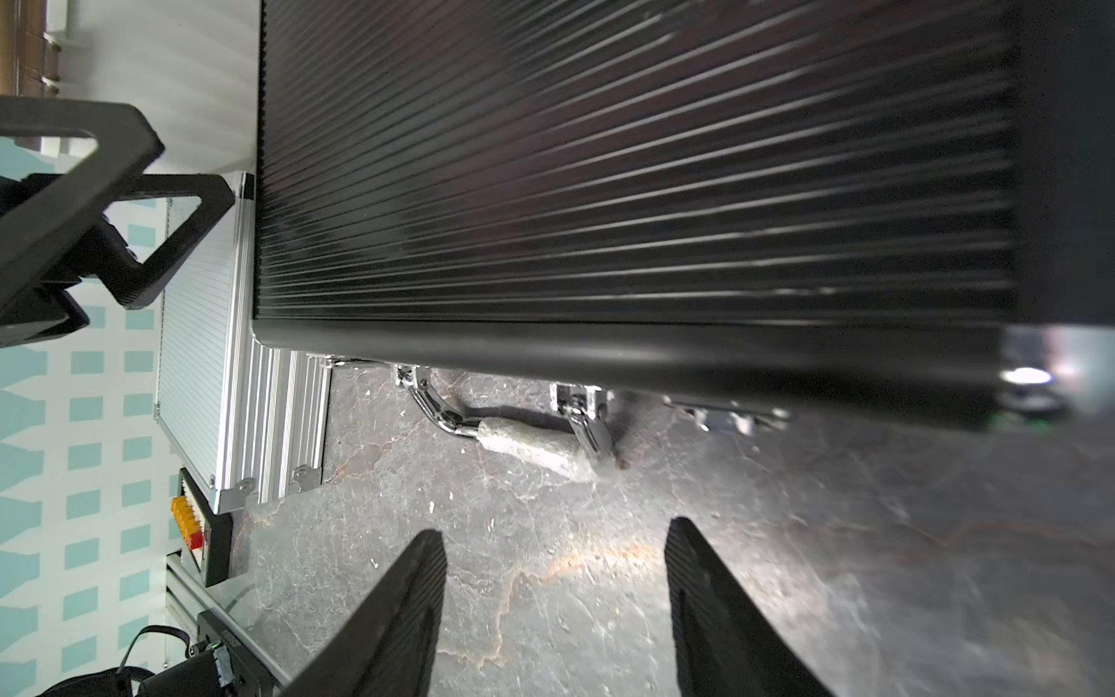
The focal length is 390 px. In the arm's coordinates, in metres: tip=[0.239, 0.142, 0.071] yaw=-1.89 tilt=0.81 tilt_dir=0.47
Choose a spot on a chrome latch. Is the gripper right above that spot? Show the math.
Chrome latch: at (579, 410)
Where the gripper would land: (652, 495)
Error right in the image ≈ -0.029 m
Error up in the image ≈ 0.027 m
Image right, in the arm's axes = (cos(yaw), sin(yaw)) = (cos(-1.89), sin(-1.89)) = (-0.314, -0.949)
Image up, in the arm's axes = (-sin(yaw), cos(yaw)) = (0.949, -0.314)
Move = error right × image right + error up × image up = -0.029 × (-0.314, -0.949) + 0.027 × (0.949, -0.314) = (0.035, 0.019) m
Goal = tip + move = (0.239, 0.142) + (0.035, 0.019) = (0.274, 0.161) m
Length of the move = √(0.035² + 0.019²) = 0.040 m
Lined up (within 0.02 m)? 0.040 ≥ 0.02, so no
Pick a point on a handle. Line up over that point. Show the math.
Handle: at (529, 442)
Where the gripper would land: (652, 495)
Error right in the image ≈ -0.051 m
Error up in the image ≈ 0.014 m
Image right, in the arm's axes = (cos(yaw), sin(yaw)) = (cos(-1.89), sin(-1.89)) = (-0.314, -0.949)
Image up, in the arm's axes = (-sin(yaw), cos(yaw)) = (0.949, -0.314)
Move = error right × image right + error up × image up = -0.051 × (-0.314, -0.949) + 0.014 × (0.949, -0.314) = (0.029, 0.044) m
Goal = tip + move = (0.239, 0.142) + (0.029, 0.044) = (0.268, 0.186) m
Length of the move = √(0.029² + 0.044²) = 0.053 m
Lined up before the move (within 0.02 m)? 0.053 ≥ 0.02, so no
